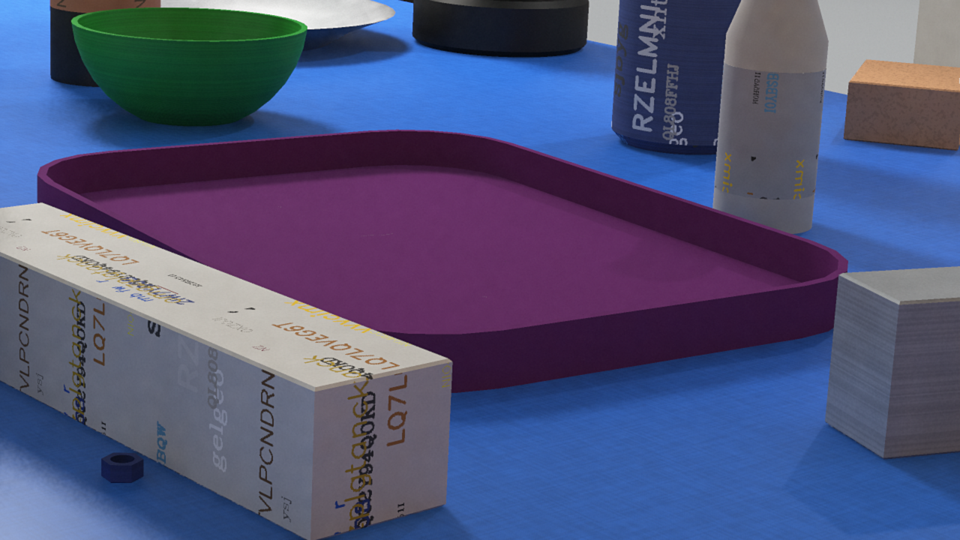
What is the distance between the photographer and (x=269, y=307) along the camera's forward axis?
0.565 meters

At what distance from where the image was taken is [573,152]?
1.002m

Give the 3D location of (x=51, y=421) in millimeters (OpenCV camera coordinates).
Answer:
(-123, 43, 587)

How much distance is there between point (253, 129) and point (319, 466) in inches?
21.04

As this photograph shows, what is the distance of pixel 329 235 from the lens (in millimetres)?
803

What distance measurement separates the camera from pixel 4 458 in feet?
1.824

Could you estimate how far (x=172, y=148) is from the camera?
87.5cm

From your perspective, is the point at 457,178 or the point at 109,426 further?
the point at 457,178

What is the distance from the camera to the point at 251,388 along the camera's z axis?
51.8 centimetres

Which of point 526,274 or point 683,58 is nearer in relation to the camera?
point 526,274

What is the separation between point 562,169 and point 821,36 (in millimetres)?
125

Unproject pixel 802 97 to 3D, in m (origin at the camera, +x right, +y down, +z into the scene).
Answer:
(0.132, -0.071, 0.841)

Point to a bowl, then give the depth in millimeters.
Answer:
(186,66), 982 millimeters

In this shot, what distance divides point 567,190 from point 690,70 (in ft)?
0.463

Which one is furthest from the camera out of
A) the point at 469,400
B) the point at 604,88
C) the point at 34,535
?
the point at 604,88

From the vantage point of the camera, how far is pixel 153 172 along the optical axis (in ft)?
2.861

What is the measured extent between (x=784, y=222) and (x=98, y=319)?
14.49 inches

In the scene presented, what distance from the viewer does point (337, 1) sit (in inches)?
53.94
